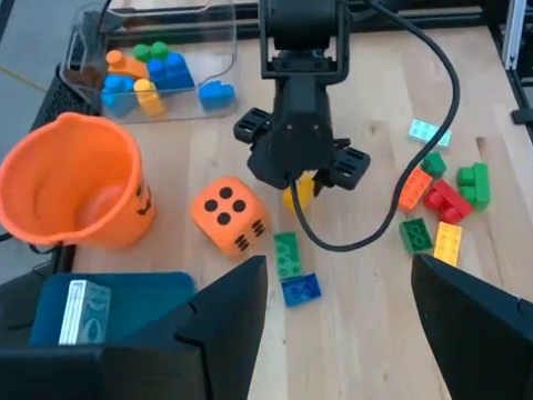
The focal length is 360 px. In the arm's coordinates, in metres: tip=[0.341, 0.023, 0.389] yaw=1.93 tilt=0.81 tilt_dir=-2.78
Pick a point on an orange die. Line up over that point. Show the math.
Orange die: at (228, 210)
Where the gripper would land: (313, 354)
Offset right in the image ≈ -0.108 m
Offset up in the image ≈ 0.162 m
Image right, in the arm's axes = (cos(yaw), sin(yaw)) = (cos(1.93), sin(1.93)) = (-0.352, 0.936)
Image up, in the arm's axes = (-sin(yaw), cos(yaw)) = (-0.936, -0.352)
Move = offset right × image right + offset up × image up = -0.108 × (-0.352, 0.936) + 0.162 × (-0.936, -0.352) = (-0.114, -0.158) m
Goal = tip + move = (0.341, 0.023) + (-0.114, -0.158) = (0.227, -0.135) m
Length of the move = √((-0.114)² + (-0.158)²) = 0.195 m
Lined up to begin with (within 0.02 m)? 0.195 ≥ 0.02, so no
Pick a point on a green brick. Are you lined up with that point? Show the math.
Green brick: at (290, 270)
Where the gripper would land: (313, 354)
Offset right in the image ≈ -0.030 m
Offset up in the image ≈ 0.103 m
Image right, in the arm's axes = (cos(yaw), sin(yaw)) = (cos(1.93), sin(1.93)) = (-0.352, 0.936)
Image up, in the arm's axes = (-sin(yaw), cos(yaw)) = (-0.936, -0.352)
Move = offset right × image right + offset up × image up = -0.030 × (-0.352, 0.936) + 0.103 × (-0.936, -0.352) = (-0.086, -0.064) m
Goal = tip + move = (0.341, 0.023) + (-0.086, -0.064) = (0.255, -0.041) m
Length of the move = √((-0.086)² + (-0.064)²) = 0.107 m
Lined up (within 0.02 m)? 0.107 ≥ 0.02, so no
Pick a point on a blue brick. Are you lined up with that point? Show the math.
Blue brick: at (302, 289)
Where the gripper would land: (313, 354)
Offset right in the image ≈ -0.014 m
Offset up in the image ≈ 0.078 m
Image right, in the arm's axes = (cos(yaw), sin(yaw)) = (cos(1.93), sin(1.93)) = (-0.352, 0.936)
Image up, in the arm's axes = (-sin(yaw), cos(yaw)) = (-0.936, -0.352)
Move = offset right × image right + offset up × image up = -0.014 × (-0.352, 0.936) + 0.078 × (-0.936, -0.352) = (-0.068, -0.041) m
Goal = tip + move = (0.341, 0.023) + (-0.068, -0.041) = (0.273, -0.018) m
Length of the move = √((-0.068)² + (-0.041)²) = 0.079 m
Lined up (within 0.02 m)? 0.079 ≥ 0.02, so no
